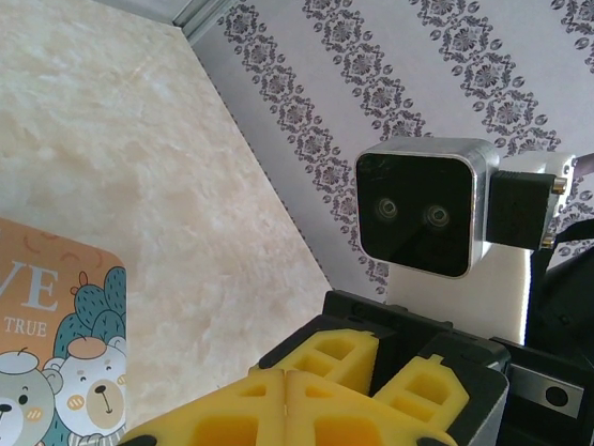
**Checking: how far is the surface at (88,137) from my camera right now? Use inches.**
16.0

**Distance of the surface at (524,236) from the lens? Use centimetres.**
12.8

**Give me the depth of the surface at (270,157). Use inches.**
29.2

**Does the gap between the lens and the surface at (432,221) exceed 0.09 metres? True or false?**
true

